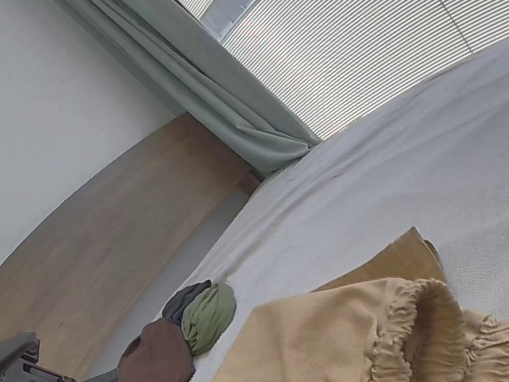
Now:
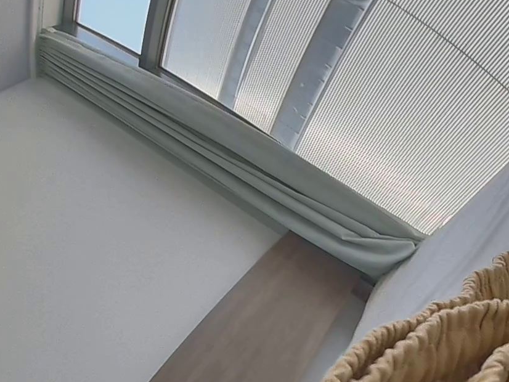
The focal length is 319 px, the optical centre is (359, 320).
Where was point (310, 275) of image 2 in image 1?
[199, 161]
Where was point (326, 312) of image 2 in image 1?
[206, 199]
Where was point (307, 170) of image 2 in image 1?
[218, 54]
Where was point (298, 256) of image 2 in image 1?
[190, 139]
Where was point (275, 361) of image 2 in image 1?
[147, 240]
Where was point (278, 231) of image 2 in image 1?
[173, 110]
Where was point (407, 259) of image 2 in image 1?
[297, 160]
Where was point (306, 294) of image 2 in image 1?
[190, 179]
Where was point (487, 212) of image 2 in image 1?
[375, 123]
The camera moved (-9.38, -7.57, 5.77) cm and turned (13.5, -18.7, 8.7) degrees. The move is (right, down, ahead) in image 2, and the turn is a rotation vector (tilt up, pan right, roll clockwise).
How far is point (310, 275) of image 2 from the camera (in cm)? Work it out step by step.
In image 1: (199, 161)
Lens distortion: too large to triangulate
Estimated depth: about 133.9 cm
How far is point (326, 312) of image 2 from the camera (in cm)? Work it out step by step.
In image 1: (206, 199)
Lens distortion: too large to triangulate
Estimated depth: about 128.6 cm
